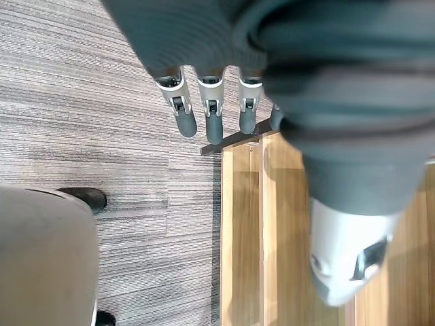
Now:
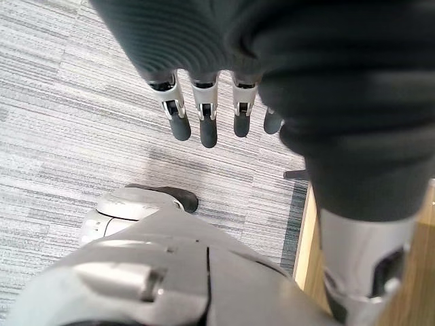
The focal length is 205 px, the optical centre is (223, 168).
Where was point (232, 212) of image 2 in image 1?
[151, 200]
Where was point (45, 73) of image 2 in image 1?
out of view
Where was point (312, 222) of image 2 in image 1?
[230, 190]
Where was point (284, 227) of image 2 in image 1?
[210, 202]
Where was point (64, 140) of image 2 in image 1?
out of view
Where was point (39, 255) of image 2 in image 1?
out of view
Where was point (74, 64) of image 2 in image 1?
out of view
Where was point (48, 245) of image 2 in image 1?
out of view
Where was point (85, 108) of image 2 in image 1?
out of view
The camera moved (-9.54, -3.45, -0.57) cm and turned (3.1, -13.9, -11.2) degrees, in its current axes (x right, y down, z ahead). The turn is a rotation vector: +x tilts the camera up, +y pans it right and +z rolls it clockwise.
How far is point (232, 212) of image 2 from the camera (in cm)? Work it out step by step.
In image 1: (151, 200)
Lens distortion: small
Without the rotation = (151, 200) rotated by (-3.1, 13.9, 11.2) degrees = (197, 200)
Parallax in x = 197 - 232 = -35 px
Pixels from centre = 197 - 223 = -26 px
Depth = (focal length * move right - pixels from centre * move ahead) / parallax = (205 * (-9.54) - (-26) * (-0.57)) / (-35) = (-1955.7 - 14.82) / (-35) = -1970.52 / (-35) = 56.3 cm
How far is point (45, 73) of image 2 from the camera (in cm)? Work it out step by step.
In image 1: out of view, so can't triangulate
Estimated depth ≈ 45.8 cm
